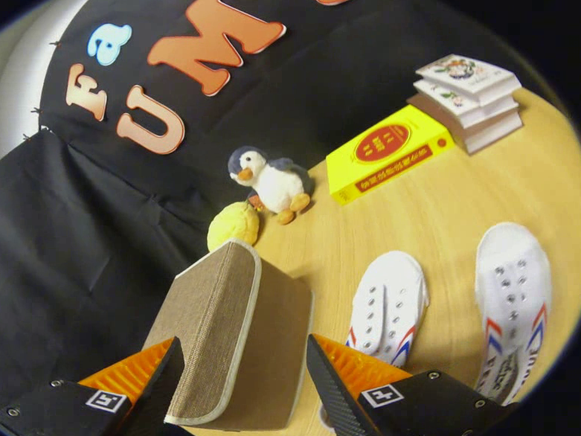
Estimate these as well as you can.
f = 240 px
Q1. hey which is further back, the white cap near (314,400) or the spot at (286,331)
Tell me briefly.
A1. This photo doesn't show any white cap.

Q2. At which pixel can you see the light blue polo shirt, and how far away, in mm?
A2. This photo doesn't show any light blue polo shirt.

Q3. Estimate the distance from the camera to the storage box near (235,328). Measure in mm. Tell me briefly.
A3. Close to 238 mm.

Q4. Can the camera see the black cloth wall right now? Write 1 for yes and 0 for no.
A4. 1

